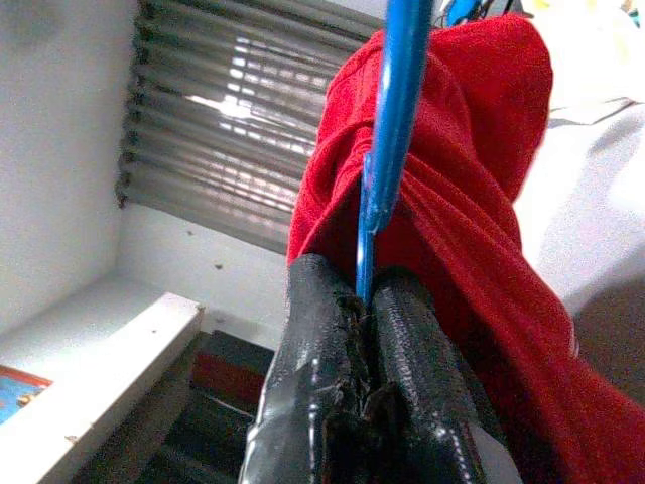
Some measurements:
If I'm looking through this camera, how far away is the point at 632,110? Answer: 318 mm
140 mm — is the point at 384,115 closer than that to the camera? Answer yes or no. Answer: Yes
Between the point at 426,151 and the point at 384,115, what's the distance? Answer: 65 mm
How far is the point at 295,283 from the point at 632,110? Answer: 362 mm
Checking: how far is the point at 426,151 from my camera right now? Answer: 125 mm
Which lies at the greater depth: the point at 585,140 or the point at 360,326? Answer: The point at 585,140
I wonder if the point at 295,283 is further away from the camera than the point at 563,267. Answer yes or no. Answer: No
